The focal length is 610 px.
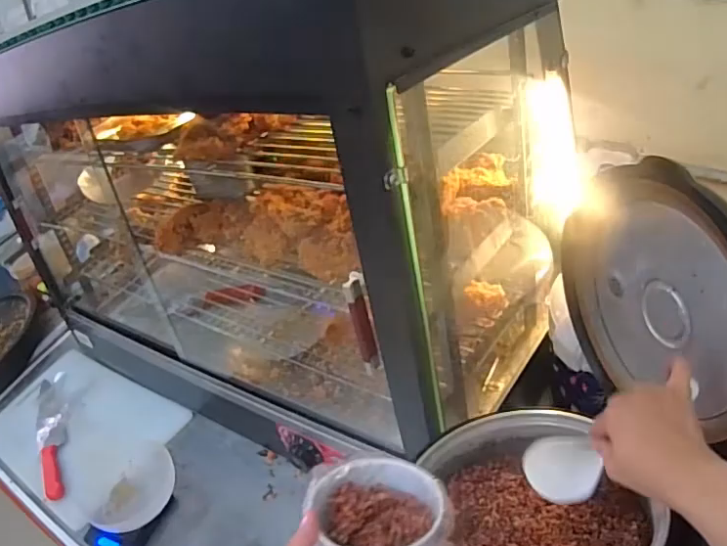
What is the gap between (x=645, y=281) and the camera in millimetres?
480

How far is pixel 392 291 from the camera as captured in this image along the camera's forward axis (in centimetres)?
48.8

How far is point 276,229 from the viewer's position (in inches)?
27.64

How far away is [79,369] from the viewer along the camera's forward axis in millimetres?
1099

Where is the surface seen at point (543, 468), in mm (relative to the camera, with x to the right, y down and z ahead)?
(152, 164, 476)

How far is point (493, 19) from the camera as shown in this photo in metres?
0.515

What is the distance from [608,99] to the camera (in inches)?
35.94

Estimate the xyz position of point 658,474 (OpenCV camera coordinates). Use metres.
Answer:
(0.192, 0.129, 0.345)

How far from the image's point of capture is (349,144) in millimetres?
424

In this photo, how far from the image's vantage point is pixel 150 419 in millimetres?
933

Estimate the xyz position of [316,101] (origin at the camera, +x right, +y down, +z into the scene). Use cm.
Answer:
(-3.5, -12.2, 41.8)

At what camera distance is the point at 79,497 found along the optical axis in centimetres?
80.6
